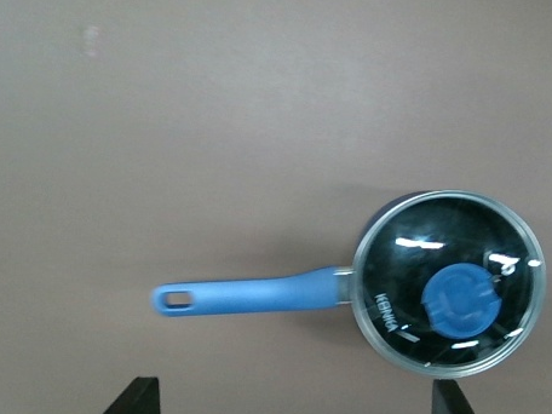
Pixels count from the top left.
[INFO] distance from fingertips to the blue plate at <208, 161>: Blue plate not found.
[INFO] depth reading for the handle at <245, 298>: 16.3 inches.
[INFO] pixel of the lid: <402, 266>
